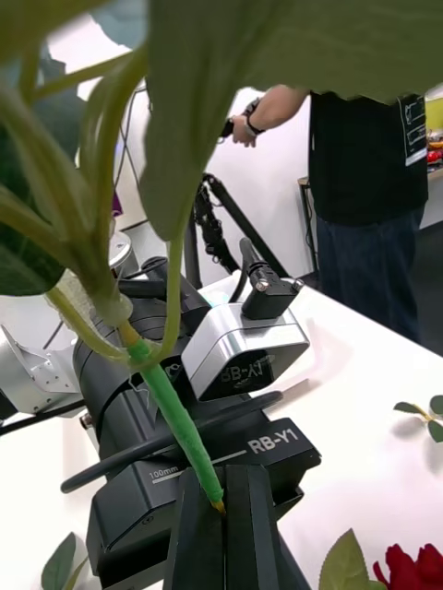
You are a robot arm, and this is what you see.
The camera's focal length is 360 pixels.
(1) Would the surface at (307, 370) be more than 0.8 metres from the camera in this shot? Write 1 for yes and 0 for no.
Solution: 0
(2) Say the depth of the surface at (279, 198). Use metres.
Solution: 2.276 metres
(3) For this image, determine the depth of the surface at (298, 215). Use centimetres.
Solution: 236.3 centimetres
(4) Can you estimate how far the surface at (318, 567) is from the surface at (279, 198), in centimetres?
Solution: 213.4 centimetres
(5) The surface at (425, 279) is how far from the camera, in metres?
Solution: 2.164 metres
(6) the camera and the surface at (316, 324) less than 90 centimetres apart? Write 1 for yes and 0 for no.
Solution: 1
